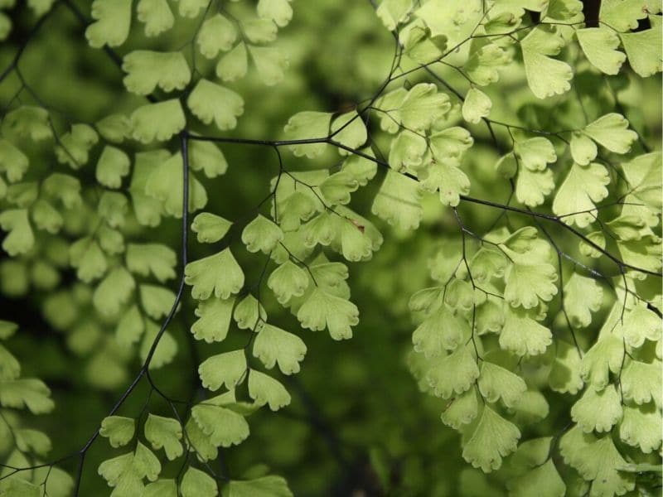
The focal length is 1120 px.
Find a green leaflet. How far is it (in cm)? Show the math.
Pixel: (544, 65)
Opposite edges: (536, 27), (552, 95)
Size in the image = sqrt((552 - 536)^2 + (95 - 27)^2) = 70 px
Actual size: about 1.5 cm
Distance = focal length * actual size / size in the image = 1120 * 1.5 / 70 = 24.0 cm
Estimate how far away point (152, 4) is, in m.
0.252
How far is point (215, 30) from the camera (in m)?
0.251
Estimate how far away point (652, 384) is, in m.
0.242
